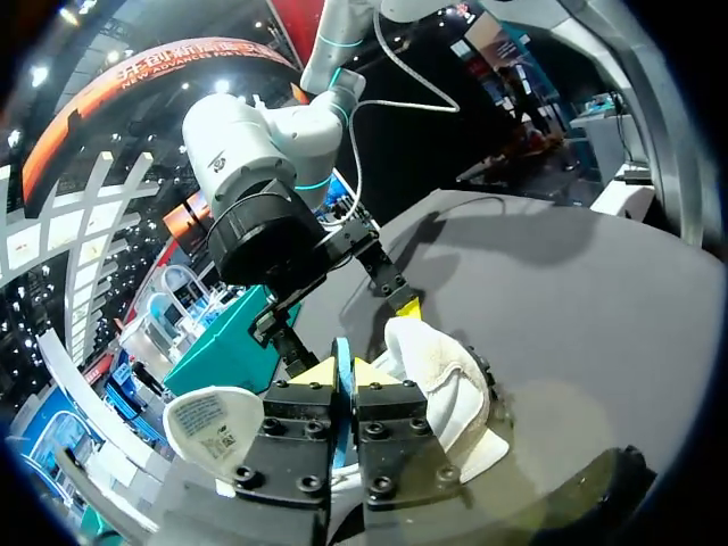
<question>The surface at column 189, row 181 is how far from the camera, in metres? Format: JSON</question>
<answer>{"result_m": 5.293}</answer>
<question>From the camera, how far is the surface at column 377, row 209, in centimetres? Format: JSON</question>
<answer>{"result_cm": 229.0}</answer>
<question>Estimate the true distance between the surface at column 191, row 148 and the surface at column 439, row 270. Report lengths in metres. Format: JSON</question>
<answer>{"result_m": 0.397}</answer>
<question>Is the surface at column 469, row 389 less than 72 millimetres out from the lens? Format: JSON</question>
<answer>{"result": false}</answer>
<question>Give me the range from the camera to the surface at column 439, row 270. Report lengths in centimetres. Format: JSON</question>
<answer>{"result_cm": 38.4}</answer>
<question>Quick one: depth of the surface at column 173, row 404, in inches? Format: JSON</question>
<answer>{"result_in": 3.6}</answer>
